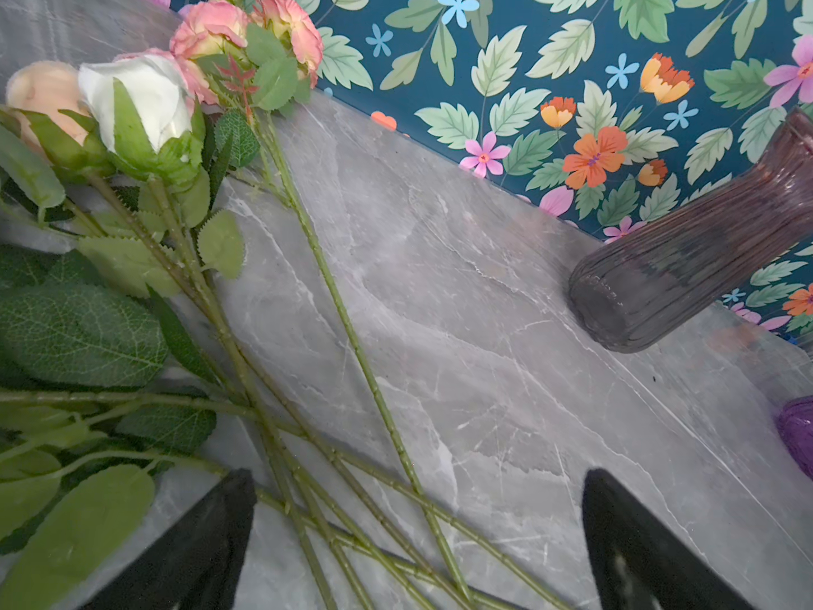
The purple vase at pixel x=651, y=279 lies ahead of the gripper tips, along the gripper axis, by 24.3 cm.
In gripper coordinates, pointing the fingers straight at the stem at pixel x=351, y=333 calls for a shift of 4.7 cm left and 5.0 cm down.
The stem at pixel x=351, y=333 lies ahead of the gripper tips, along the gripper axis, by 13.5 cm.
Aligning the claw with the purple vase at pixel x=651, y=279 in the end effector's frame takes 20.8 cm right and 7.0 cm down.
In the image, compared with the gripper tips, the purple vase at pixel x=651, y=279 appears higher.
